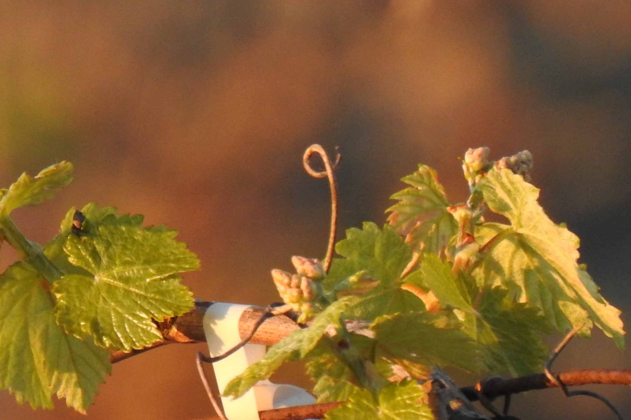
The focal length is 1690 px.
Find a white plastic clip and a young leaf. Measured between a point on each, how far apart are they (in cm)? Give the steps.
White plastic clip: pixel (263, 389), depth ≈ 41.8 cm
Young leaf: pixel (543, 258), depth ≈ 41.5 cm
Difference in the image plane ≈ 7.5 cm
Depth difference = 41.8 - 41.5 = 0.3 cm
Total distance = √(difference in the image plane² + depth difference²) = √(7.5² + 0.3²) = 7.5 cm
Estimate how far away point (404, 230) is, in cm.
41.8
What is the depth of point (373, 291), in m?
0.406
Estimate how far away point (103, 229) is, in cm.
41.5
